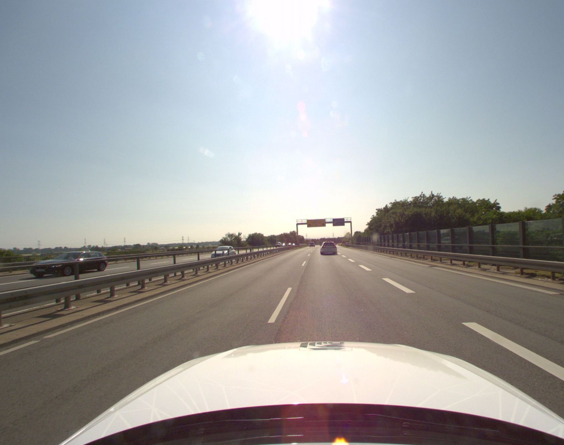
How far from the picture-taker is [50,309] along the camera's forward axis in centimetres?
684

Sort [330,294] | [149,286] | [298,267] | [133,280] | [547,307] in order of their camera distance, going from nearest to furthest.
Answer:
[547,307]
[330,294]
[133,280]
[149,286]
[298,267]

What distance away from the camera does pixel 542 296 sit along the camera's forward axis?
19.8ft

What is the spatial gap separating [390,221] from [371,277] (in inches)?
1997

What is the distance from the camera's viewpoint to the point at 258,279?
38.0ft

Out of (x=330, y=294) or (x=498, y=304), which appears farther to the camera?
(x=330, y=294)

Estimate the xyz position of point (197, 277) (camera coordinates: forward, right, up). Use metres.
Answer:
(12.29, -3.58, -2.39)

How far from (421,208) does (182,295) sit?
60388 millimetres

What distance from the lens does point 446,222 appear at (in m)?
53.0

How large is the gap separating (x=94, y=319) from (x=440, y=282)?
381 inches

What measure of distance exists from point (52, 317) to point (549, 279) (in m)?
13.4

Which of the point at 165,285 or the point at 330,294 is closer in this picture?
the point at 330,294

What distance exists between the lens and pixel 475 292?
6.86m

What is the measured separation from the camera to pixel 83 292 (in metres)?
6.73

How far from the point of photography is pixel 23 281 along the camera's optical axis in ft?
53.9

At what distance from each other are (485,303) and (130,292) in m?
9.85

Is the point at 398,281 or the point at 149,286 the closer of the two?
the point at 398,281

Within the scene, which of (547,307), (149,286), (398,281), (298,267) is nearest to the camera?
(547,307)

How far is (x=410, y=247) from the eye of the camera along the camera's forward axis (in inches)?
940

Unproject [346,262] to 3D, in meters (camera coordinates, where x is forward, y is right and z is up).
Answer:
(18.78, 4.65, -2.82)

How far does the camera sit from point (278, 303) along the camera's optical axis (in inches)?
262

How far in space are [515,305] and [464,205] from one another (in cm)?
6658

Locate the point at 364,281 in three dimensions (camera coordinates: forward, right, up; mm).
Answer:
(10041, 3208, -2228)
